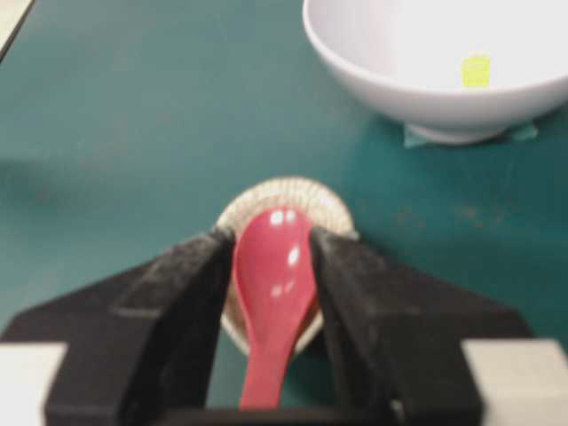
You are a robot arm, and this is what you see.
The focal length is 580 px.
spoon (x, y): (275, 274)
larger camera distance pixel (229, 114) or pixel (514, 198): pixel (229, 114)
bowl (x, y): (400, 93)
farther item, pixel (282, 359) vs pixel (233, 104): pixel (233, 104)
